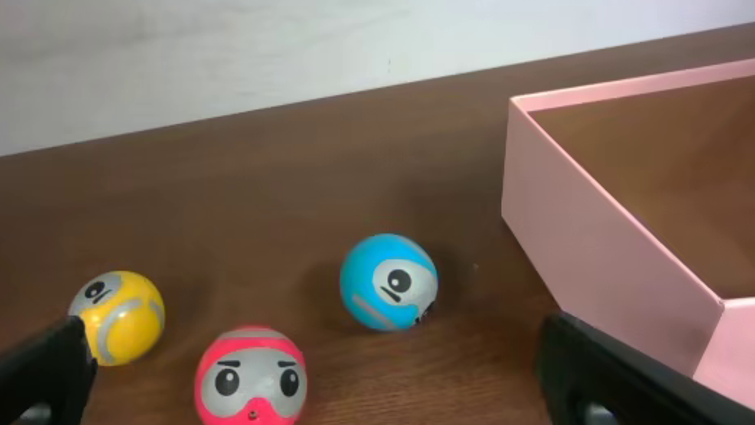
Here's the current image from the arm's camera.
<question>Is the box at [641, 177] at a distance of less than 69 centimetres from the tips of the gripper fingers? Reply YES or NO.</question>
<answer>YES</answer>
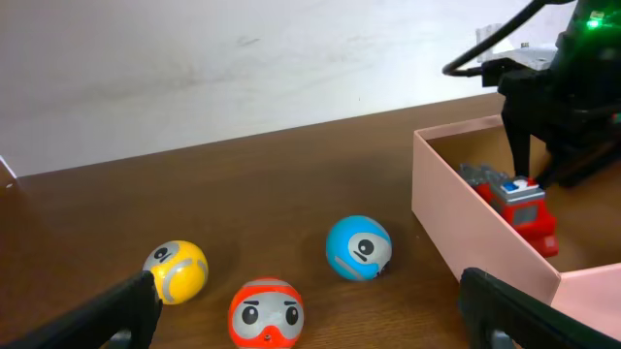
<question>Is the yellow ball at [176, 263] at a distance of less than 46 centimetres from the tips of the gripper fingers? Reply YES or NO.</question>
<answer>YES</answer>
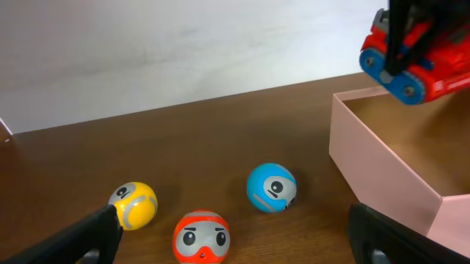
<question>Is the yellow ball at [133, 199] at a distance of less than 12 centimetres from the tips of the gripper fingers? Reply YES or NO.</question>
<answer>NO</answer>
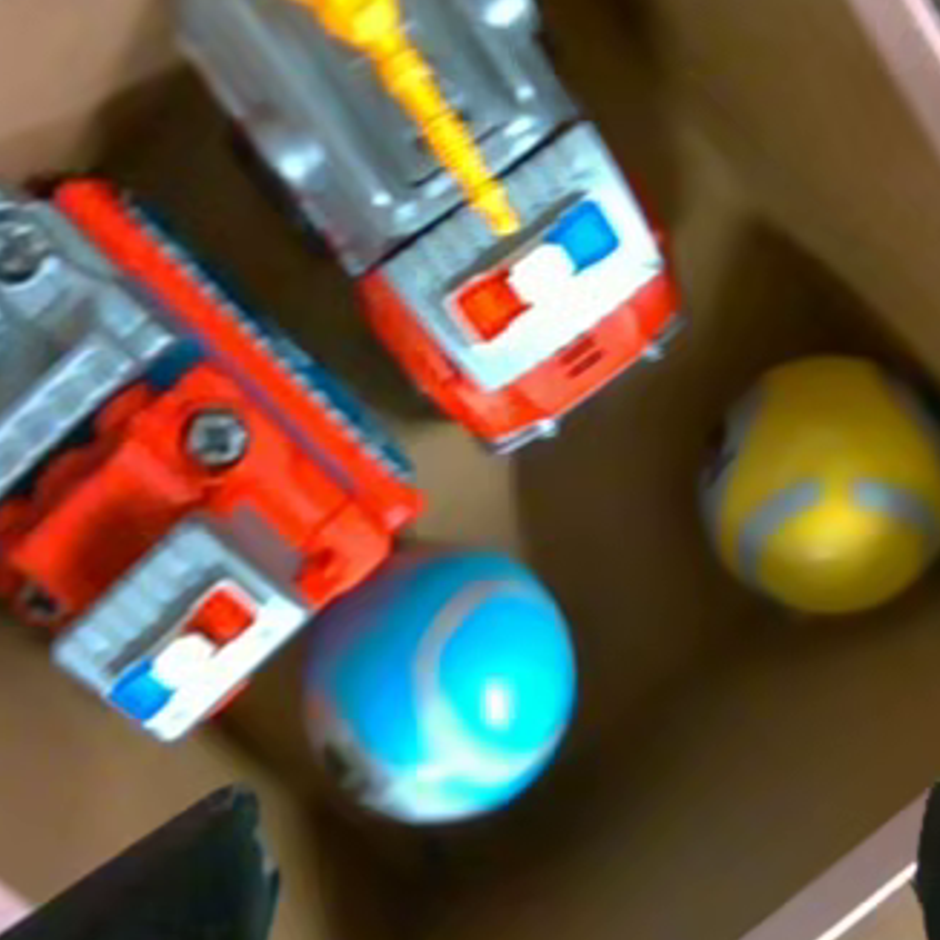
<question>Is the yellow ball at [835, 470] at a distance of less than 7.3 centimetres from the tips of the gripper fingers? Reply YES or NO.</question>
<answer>NO</answer>
